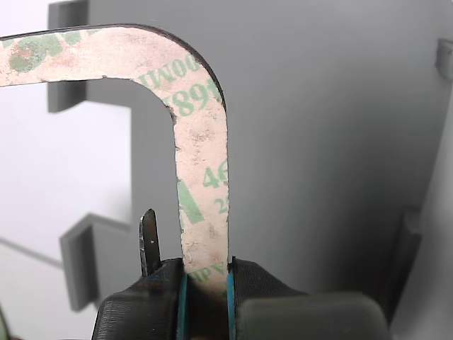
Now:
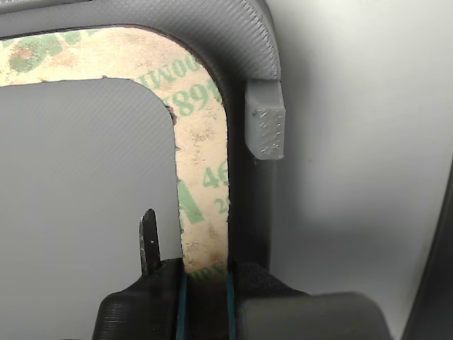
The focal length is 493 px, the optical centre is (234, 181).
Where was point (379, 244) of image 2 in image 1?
out of view
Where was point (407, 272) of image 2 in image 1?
out of view
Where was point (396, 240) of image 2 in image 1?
out of view
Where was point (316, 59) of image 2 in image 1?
out of view
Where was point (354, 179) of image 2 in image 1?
out of view
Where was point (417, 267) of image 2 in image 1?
out of view
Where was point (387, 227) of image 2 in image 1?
out of view
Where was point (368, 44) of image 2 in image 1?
out of view
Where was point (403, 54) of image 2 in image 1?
out of view
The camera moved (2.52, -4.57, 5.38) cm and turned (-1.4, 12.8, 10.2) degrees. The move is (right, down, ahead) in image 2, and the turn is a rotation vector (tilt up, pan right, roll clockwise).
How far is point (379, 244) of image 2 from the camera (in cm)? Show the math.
In image 1: out of view, so can't triangulate
Depth ≈ 20.5 cm
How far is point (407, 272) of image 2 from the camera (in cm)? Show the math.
In image 1: out of view, so can't triangulate
Depth ≈ 21.4 cm
